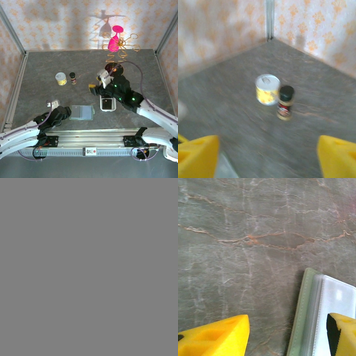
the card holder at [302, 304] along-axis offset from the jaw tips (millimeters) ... 39
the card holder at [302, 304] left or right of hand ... right
